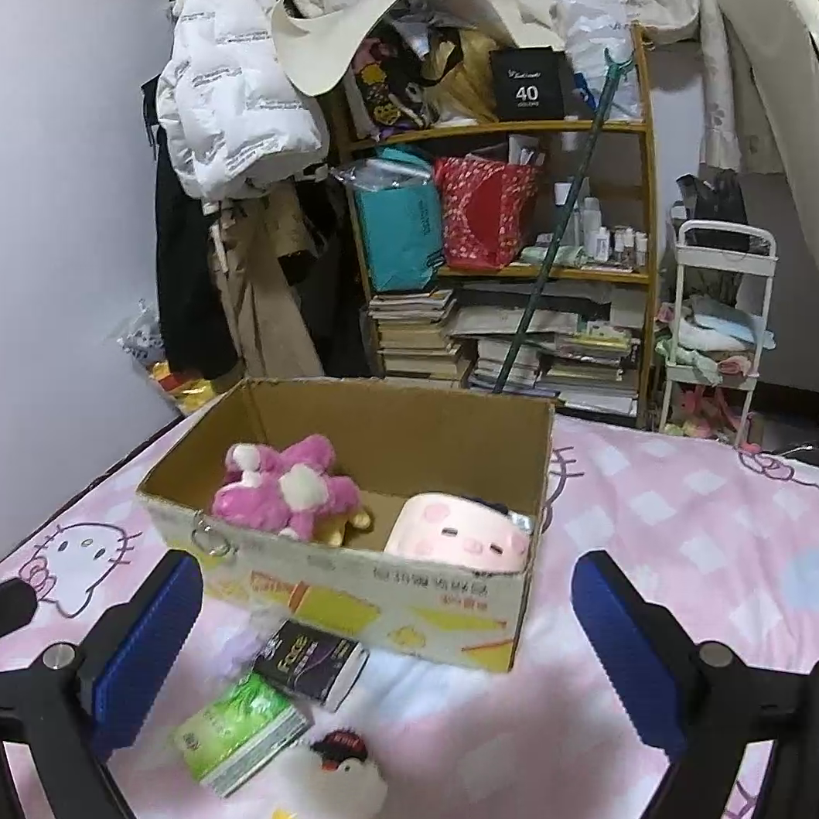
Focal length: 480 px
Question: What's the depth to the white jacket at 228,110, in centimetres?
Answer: 70.0 cm

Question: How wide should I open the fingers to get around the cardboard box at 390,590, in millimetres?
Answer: 177 mm

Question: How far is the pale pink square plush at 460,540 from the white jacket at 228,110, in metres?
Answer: 0.845 m

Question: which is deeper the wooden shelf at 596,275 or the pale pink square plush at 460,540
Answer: the wooden shelf

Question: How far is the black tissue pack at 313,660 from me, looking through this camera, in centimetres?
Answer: 26.4 cm

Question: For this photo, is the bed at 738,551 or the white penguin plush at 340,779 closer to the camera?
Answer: the white penguin plush

